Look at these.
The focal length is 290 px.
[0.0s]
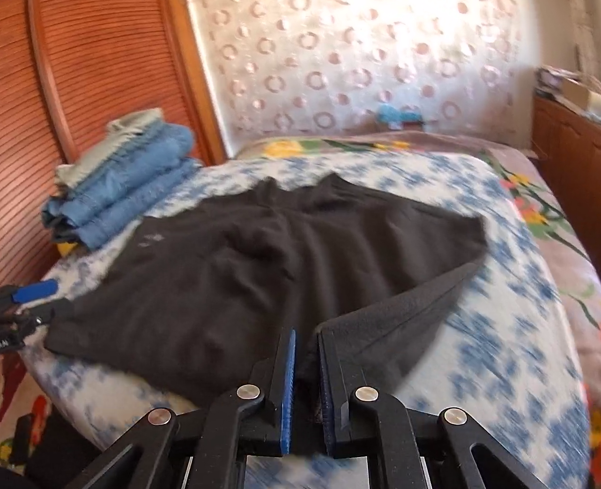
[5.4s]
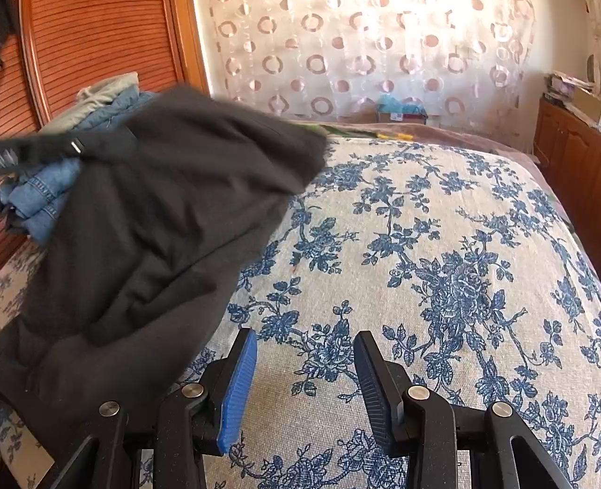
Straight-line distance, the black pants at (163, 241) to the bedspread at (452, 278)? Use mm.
181 millimetres
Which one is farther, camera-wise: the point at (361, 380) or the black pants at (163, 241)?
The black pants at (163, 241)
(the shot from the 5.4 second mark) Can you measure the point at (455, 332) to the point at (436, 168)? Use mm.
209 millimetres
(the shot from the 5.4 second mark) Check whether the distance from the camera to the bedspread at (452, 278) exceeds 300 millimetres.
Nope
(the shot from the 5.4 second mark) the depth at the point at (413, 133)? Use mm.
1114 millimetres
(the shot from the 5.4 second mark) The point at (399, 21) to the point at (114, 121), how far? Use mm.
1855 millimetres
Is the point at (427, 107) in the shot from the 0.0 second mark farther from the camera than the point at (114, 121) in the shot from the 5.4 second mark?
Yep
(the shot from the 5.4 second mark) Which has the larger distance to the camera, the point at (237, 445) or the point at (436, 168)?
The point at (436, 168)
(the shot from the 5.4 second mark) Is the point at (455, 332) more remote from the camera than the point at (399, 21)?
Nope
